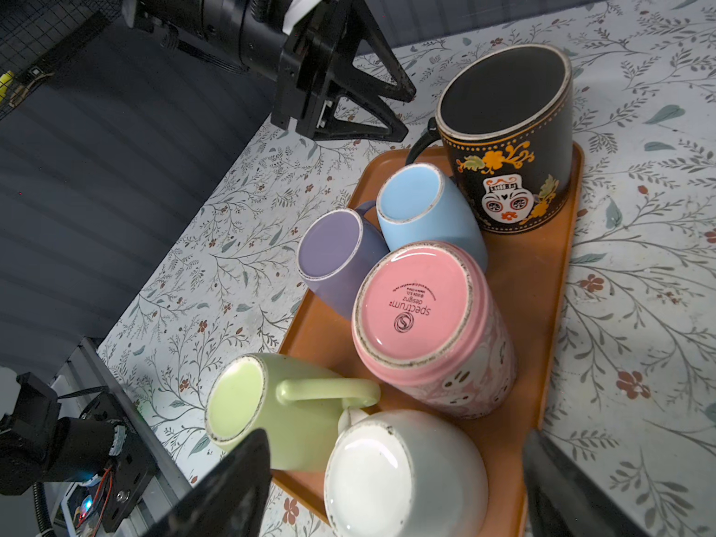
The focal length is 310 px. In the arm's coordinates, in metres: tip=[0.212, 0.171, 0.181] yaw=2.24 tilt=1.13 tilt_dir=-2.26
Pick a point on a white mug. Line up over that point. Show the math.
White mug: pixel (404, 488)
Where the gripper would land: (491, 476)
Offset right in the image ≈ -0.025 m
Offset up in the image ≈ -0.009 m
Image right, in the arm's axes = (cos(yaw), sin(yaw)) = (cos(2.24), sin(2.24)) = (-0.620, 0.784)
Image up, in the arm's axes = (-sin(yaw), cos(yaw)) = (-0.784, -0.620)
Move = offset right * image right + offset up * image up = -0.025 * (-0.620, 0.784) + (-0.009) * (-0.784, -0.620) = (0.023, -0.014) m
New position = tip + move = (0.212, 0.171) + (0.023, -0.014) = (0.235, 0.157) m
Distance to move = sqrt(0.023^2 + (-0.014)^2) = 0.027 m
Lined up already (within 0.02 m)? 0.027 >= 0.02, so no
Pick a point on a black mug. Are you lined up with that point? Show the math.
Black mug: pixel (503, 119)
Where the gripper would land: (491, 476)
Offset right in the image ≈ 0.066 m
Offset up in the image ≈ 0.200 m
Image right, in the arm's axes = (cos(yaw), sin(yaw)) = (cos(2.24), sin(2.24)) = (-0.620, 0.784)
Image up, in the arm's axes = (-sin(yaw), cos(yaw)) = (-0.784, -0.620)
Move = offset right * image right + offset up * image up = 0.066 * (-0.620, 0.784) + 0.200 * (-0.784, -0.620) = (-0.198, -0.072) m
New position = tip + move = (0.212, 0.171) + (-0.198, -0.072) = (0.014, 0.099) m
Distance to move = sqrt((-0.198)^2 + (-0.072)^2) = 0.211 m
Lined up (within 0.02 m)? 0.211 >= 0.02, so no
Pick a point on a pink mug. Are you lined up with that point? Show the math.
Pink mug: pixel (432, 341)
Where the gripper would land: (491, 476)
Offset right in the image ≈ -0.001 m
Offset up in the image ≈ 0.052 m
Image right, in the arm's axes = (cos(yaw), sin(yaw)) = (cos(2.24), sin(2.24)) = (-0.620, 0.784)
Image up, in the arm's axes = (-sin(yaw), cos(yaw)) = (-0.784, -0.620)
Move = offset right * image right + offset up * image up = -0.001 * (-0.620, 0.784) + 0.052 * (-0.784, -0.620) = (-0.040, -0.033) m
New position = tip + move = (0.212, 0.171) + (-0.040, -0.033) = (0.172, 0.138) m
Distance to move = sqrt((-0.040)^2 + (-0.033)^2) = 0.052 m
Lined up (within 0.02 m)? 0.052 >= 0.02, so no
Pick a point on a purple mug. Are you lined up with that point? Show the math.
Purple mug: pixel (343, 246)
Where the gripper would land: (491, 476)
Offset right in the image ≈ -0.084 m
Offset up in the image ≈ 0.161 m
Image right, in the arm's axes = (cos(yaw), sin(yaw)) = (cos(2.24), sin(2.24)) = (-0.620, 0.784)
Image up, in the arm's axes = (-sin(yaw), cos(yaw)) = (-0.784, -0.620)
Move = offset right * image right + offset up * image up = -0.084 * (-0.620, 0.784) + 0.161 * (-0.784, -0.620) = (-0.074, -0.166) m
New position = tip + move = (0.212, 0.171) + (-0.074, -0.166) = (0.138, 0.005) m
Distance to move = sqrt((-0.074)^2 + (-0.166)^2) = 0.182 m
Lined up (within 0.02 m)? 0.182 >= 0.02, so no
